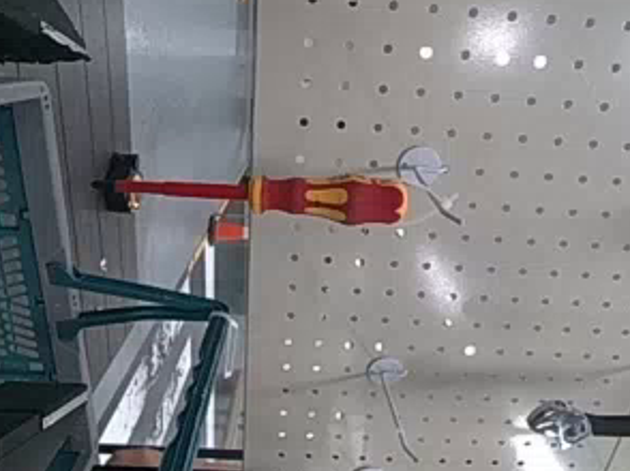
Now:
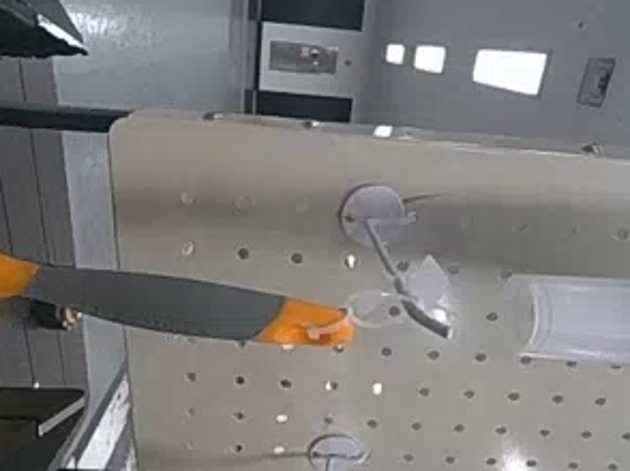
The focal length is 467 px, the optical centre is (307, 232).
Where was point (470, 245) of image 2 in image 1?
out of view
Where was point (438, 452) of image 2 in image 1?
[504, 166]
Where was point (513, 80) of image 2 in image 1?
hidden
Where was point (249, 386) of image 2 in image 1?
[352, 93]
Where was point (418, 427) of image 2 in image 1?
[489, 137]
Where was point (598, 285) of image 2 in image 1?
out of view
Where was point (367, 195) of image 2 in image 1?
out of view
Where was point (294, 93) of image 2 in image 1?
hidden
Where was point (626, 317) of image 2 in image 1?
out of view
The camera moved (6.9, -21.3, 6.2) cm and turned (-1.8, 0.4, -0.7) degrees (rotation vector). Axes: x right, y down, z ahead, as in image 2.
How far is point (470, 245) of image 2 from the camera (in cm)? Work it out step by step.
In image 1: out of view, so can't triangulate
Estimated depth ~ 25.0 cm
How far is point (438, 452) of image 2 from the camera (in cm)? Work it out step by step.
In image 1: (504, 166)
Lens distortion: small
With the camera's turn undone = (504, 166) rotated by (1.8, -0.4, 0.7) degrees = (502, 154)
Disparity in y = 154 - 452 = -298 px
Pixels from centre = 154 - 232 = -78 px
Depth = (focal length * move down - pixels from centre * move ahead) / disparity = (467 * (-21.3) - (-78) * 6.2) / (-298) = (-9947.1 - (-483.6)) / (-298) = -9463.5 / (-298) = 31.8 cm
